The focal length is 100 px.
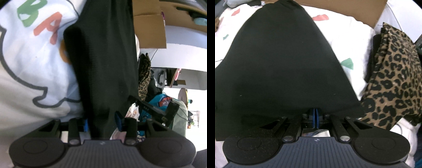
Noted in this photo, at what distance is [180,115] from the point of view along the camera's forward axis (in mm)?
472

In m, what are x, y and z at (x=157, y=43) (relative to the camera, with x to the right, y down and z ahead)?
(0.351, -0.304, 0.495)

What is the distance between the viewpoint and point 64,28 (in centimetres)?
8.9

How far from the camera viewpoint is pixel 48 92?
0.265ft

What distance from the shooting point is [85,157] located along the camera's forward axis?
0.04 meters

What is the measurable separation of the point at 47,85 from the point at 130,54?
0.27 metres

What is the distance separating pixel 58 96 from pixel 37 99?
0.03 metres

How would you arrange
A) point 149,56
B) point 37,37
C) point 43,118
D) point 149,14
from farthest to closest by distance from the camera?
1. point 149,56
2. point 149,14
3. point 43,118
4. point 37,37

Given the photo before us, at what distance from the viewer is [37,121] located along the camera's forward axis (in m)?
0.08

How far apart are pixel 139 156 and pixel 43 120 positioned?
95mm

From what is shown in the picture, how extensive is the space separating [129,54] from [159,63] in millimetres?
526

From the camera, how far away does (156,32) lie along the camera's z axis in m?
0.44

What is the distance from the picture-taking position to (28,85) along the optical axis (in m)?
0.06

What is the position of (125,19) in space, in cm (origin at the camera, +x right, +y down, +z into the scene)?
(7.6, -24.2, 25.8)

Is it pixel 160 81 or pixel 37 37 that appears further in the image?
pixel 160 81

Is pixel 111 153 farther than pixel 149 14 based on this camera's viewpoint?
No

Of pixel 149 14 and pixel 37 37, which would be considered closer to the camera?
pixel 37 37

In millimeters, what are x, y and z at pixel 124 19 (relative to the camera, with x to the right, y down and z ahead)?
(65, -227, 242)

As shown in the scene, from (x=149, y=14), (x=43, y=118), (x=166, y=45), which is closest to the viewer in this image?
(x=43, y=118)

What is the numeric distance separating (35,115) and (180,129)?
0.73 meters

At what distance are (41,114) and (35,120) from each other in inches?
0.41

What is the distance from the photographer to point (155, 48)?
1.770 feet

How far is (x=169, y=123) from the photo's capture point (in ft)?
0.88
